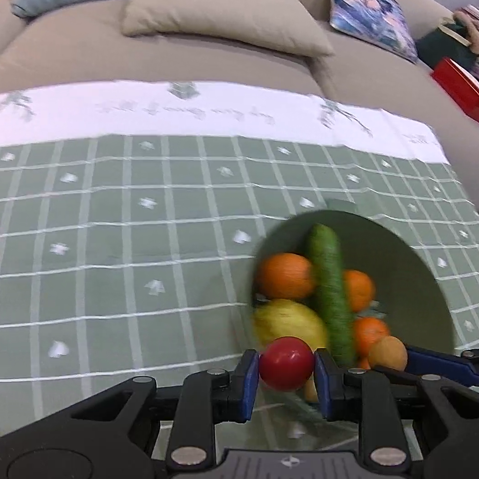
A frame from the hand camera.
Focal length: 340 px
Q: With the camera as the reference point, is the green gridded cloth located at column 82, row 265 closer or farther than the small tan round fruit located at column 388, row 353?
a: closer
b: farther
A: b: farther
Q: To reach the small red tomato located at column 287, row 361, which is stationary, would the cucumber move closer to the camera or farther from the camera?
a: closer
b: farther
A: a: closer
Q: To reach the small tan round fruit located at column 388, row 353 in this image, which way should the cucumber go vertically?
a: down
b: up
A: a: down
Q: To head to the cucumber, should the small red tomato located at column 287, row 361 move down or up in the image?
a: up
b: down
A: a: up
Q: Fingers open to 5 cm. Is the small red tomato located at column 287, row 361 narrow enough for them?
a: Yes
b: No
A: a: Yes
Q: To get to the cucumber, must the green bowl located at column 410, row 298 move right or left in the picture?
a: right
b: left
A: b: left
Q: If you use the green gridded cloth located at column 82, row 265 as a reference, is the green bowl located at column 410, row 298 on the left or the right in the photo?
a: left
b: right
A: b: right
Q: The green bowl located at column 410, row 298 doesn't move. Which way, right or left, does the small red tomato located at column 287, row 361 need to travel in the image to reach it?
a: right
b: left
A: a: right
